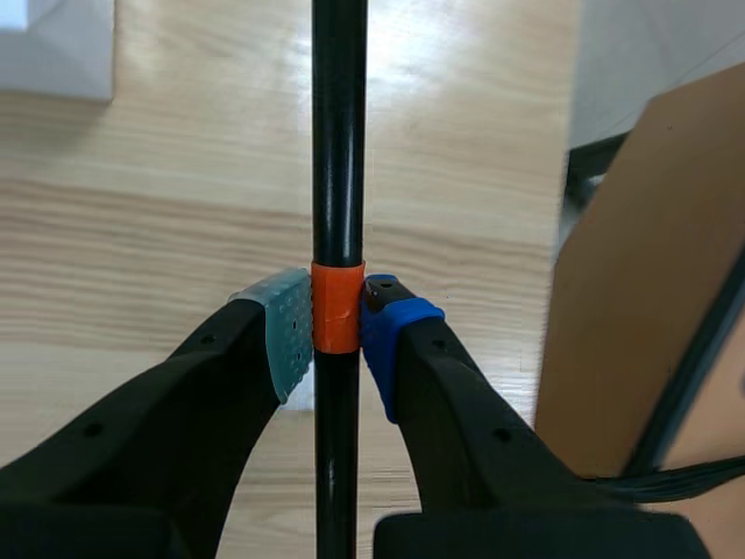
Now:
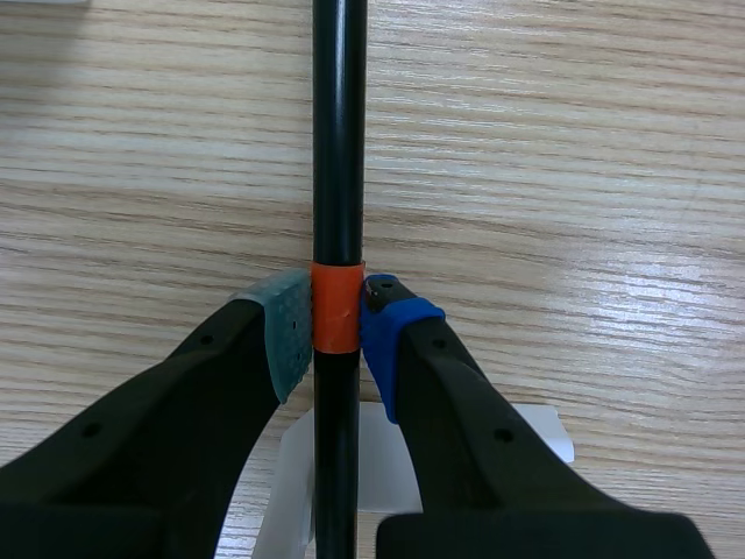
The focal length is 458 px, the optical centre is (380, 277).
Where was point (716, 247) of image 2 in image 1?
[421, 232]
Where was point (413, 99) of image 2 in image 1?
[266, 153]
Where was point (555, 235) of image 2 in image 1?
hidden
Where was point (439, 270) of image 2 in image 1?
[281, 241]
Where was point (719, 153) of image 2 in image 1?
[414, 186]
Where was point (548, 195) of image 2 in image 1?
hidden
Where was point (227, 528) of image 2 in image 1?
hidden
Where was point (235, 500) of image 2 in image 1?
hidden
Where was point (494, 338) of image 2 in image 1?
hidden
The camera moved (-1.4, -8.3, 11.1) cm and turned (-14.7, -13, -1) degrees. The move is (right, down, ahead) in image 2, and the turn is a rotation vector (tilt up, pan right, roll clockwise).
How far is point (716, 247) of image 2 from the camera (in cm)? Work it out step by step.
Same point in image 1: (421, 232)
Lens distortion: small
With the camera's turn undone = (421, 232) rotated by (14.7, 13, 1) degrees = (539, 103)
Shift in x = 539 - 716 = -177 px
Pixels from centre = 539 - 380 = 159 px
Depth = (focal length · move right - pixels from centre · move ahead) / shift = (458 · (-1.4) - 159 · 11.1) / (-177) = (-641.2 - 1764.9) / (-177) = -2406.1 / (-177) = 13.6 cm
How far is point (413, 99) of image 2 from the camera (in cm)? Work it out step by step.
Same point in image 1: (266, 153)
Lens distortion: small
With the camera's turn undone = (266, 153) rotated by (14.7, 13, 1) degrees = (370, 19)
Shift in y = 19 - 99 = -80 px
Pixels from centre = 19 - 277 = -258 px
Depth = (focal length · move down - pixels from centre · move ahead) / shift = (458 · (-8.3) - (-258) · 11.1) / (-80) = (-3801.4 - (-2863.8)) / (-80) = -937.6 / (-80) = 11.7 cm
